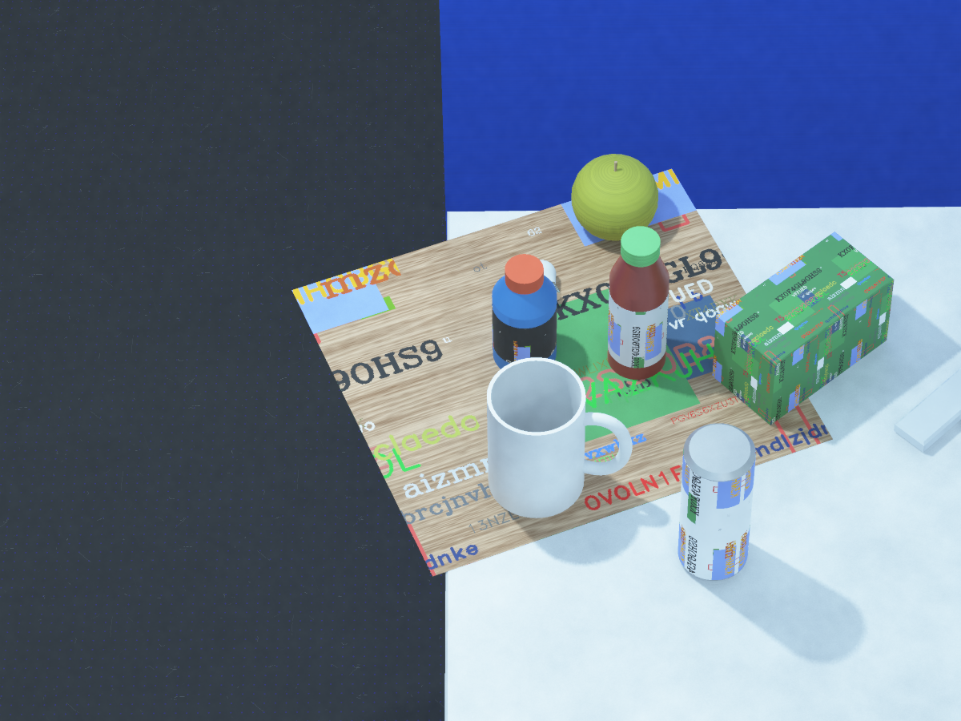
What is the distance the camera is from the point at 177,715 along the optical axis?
11.126 ft

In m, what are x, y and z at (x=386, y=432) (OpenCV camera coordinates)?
(-0.073, 0.056, 2.781)

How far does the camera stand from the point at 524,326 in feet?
9.065

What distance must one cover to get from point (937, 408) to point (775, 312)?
150 millimetres

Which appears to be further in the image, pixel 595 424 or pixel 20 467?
pixel 20 467

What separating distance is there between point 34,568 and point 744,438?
1.105 meters

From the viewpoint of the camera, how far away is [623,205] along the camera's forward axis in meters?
2.853

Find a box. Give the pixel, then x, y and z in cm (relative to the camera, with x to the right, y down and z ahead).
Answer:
(802, 328), at (24.8, -2.5, 274.2)

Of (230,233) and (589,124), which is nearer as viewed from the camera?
(589,124)

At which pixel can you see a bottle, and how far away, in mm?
[524,312], 2755 mm

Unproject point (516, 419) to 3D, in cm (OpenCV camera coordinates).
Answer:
(2.8, 4.5, 274.2)

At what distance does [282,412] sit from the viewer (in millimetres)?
3617

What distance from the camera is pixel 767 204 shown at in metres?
3.406

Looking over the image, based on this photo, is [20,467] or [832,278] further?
[20,467]

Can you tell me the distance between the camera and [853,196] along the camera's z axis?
339.8 centimetres

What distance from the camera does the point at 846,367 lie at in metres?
2.811

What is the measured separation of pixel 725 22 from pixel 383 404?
61.1 centimetres

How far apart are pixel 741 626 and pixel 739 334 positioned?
231 millimetres

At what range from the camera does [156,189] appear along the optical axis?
3.807m
